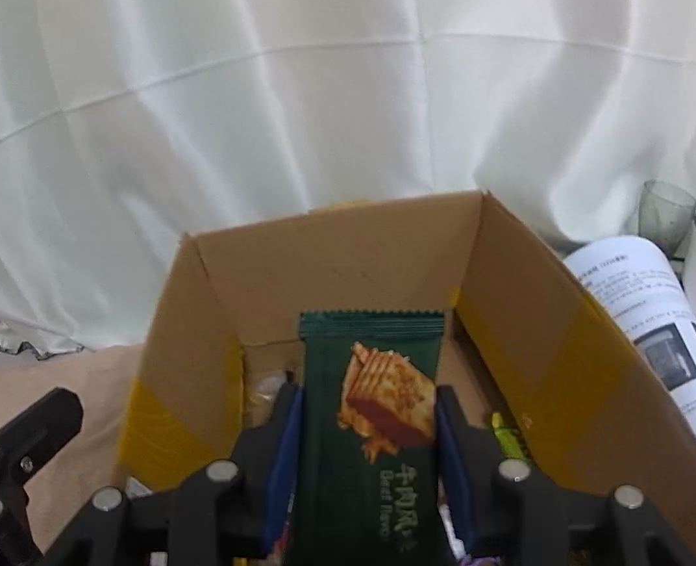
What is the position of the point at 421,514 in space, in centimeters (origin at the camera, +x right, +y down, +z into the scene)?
(1.8, 6.0, 8.9)

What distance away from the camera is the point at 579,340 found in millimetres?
199

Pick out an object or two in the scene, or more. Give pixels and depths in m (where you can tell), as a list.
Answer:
- dark green biscuit packet [372, 456]: 0.100 m
- open cardboard box [554, 346]: 0.222 m
- printed paper sheet [645, 320]: 0.288 m
- glass [668, 212]

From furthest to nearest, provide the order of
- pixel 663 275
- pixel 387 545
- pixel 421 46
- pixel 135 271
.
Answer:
pixel 135 271, pixel 663 275, pixel 421 46, pixel 387 545

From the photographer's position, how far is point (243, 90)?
11.90 inches

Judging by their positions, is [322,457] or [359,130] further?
[359,130]

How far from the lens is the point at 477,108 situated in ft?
1.05

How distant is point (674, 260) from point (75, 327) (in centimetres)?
79.1

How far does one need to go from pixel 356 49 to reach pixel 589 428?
0.29 meters

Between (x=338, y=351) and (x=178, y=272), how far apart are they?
18.2cm

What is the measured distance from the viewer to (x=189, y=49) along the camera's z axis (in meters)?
0.26

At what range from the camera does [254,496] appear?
0.07 metres

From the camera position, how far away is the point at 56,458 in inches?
12.17

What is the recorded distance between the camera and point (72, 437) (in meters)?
0.11

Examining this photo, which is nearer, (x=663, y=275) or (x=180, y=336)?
(x=180, y=336)

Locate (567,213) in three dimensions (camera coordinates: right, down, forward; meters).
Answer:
(0.235, -0.077, 0.378)

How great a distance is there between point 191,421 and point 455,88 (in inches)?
12.98

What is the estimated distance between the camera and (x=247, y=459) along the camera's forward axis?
0.275 ft
